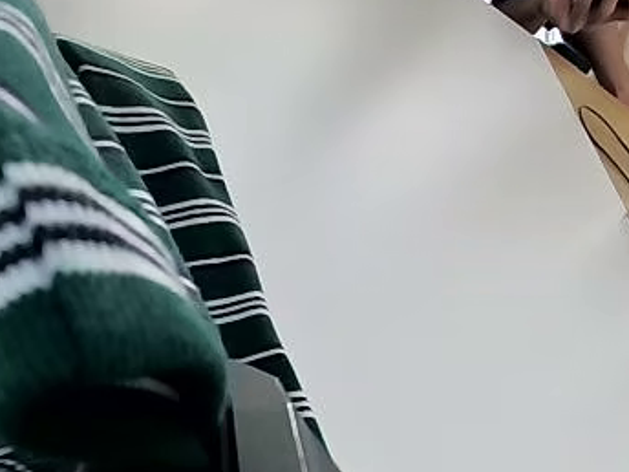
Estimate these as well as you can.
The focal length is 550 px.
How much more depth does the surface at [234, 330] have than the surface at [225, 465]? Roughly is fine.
~11 centimetres

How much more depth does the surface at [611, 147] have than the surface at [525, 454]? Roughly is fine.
~45 centimetres

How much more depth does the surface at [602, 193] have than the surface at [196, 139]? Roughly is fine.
~32 centimetres

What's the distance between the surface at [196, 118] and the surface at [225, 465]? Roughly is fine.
~22 centimetres

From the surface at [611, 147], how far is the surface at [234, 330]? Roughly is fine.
~64 centimetres

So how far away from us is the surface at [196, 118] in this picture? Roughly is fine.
~26 centimetres

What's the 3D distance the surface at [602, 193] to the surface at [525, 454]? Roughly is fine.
~37 centimetres

